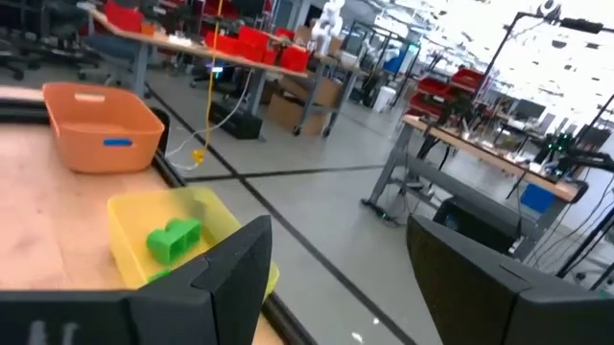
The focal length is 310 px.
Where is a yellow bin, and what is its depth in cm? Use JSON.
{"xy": [141, 211], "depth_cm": 37.3}
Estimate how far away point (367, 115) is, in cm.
532.9
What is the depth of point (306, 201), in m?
2.38
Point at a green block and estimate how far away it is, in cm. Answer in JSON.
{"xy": [171, 241], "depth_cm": 36.0}
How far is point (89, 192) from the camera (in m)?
0.43
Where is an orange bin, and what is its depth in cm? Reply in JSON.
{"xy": [125, 140], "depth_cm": 46.5}
